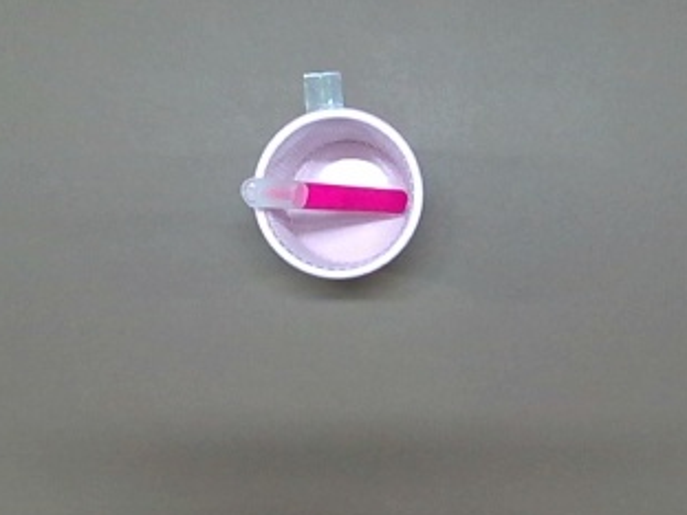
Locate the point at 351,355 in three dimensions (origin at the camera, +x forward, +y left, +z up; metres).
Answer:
(0.551, -0.005, -0.064)

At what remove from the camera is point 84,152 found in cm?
55.5

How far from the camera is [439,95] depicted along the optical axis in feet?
1.783

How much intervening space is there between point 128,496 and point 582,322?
319 mm

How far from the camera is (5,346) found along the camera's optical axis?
561mm

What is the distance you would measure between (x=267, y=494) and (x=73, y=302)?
0.586 feet

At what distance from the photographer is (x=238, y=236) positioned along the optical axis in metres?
0.552

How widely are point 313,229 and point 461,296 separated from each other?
103 mm

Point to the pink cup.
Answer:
(337, 265)

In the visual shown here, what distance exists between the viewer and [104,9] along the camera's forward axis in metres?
0.551

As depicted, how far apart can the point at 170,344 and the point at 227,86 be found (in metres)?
0.170

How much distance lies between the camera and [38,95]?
0.555 metres

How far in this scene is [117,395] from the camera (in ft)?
1.834

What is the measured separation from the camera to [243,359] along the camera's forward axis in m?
0.554

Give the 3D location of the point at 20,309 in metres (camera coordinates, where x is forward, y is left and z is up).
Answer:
(0.560, 0.212, -0.034)
